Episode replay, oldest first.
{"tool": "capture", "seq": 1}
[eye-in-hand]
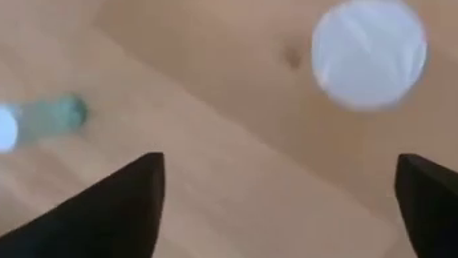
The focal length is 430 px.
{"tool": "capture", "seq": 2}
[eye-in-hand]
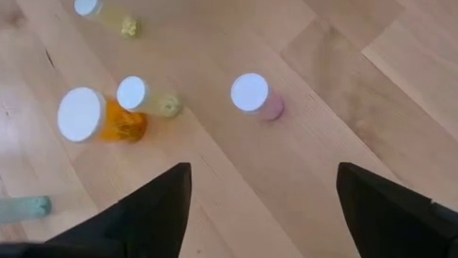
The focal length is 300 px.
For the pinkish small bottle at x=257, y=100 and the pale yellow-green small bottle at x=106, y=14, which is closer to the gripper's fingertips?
The pinkish small bottle
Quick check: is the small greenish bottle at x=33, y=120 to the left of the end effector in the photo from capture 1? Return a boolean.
True
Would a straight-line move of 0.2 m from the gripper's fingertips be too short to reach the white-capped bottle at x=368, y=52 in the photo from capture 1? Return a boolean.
False
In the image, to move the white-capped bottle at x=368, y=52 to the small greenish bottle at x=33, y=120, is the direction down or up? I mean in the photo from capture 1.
Down
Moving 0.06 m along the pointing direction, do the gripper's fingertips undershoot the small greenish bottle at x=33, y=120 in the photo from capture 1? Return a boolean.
True
